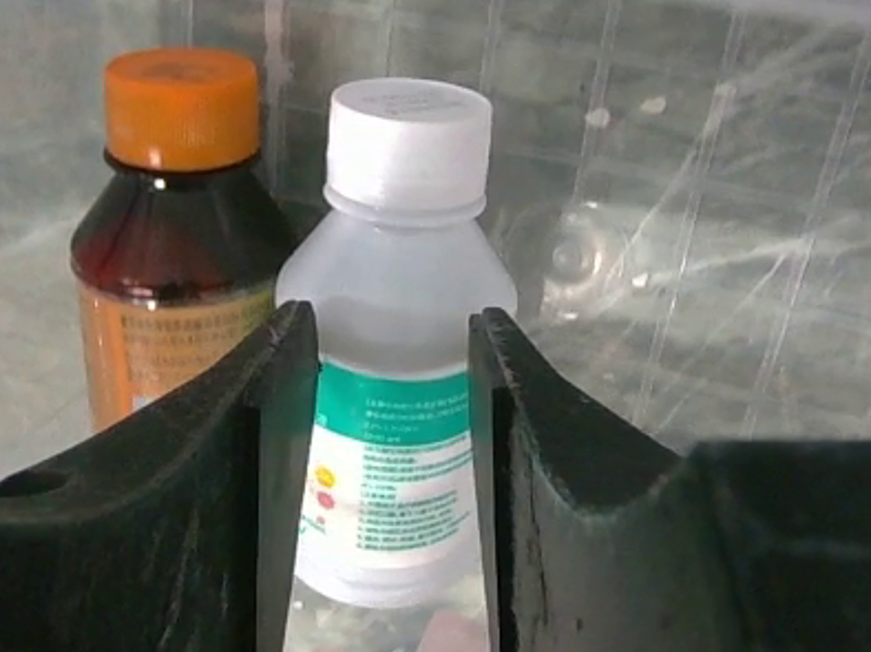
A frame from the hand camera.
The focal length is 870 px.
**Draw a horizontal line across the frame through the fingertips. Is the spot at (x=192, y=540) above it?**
No.

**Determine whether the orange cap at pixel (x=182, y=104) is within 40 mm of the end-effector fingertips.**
no

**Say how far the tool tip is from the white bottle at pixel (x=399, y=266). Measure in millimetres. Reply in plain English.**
8 mm away.

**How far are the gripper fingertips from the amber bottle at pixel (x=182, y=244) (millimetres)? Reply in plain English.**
roughly 46 mm

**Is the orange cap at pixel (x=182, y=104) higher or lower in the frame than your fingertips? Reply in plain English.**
The orange cap at pixel (x=182, y=104) is higher in the frame.

